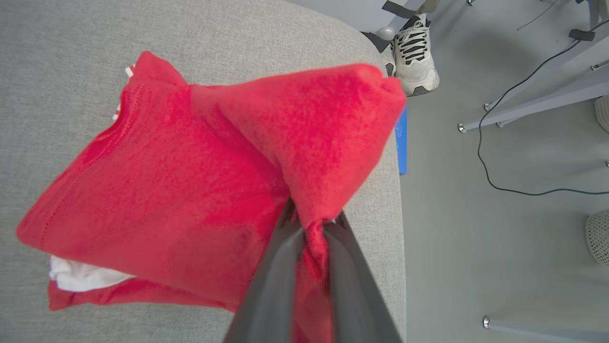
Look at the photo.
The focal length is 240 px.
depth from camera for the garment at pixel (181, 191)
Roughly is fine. 16 cm
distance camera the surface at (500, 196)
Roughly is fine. 95 cm
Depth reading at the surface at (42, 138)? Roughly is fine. 16 cm
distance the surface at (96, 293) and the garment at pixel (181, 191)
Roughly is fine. 9 cm
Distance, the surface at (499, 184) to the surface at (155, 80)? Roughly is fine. 123 cm
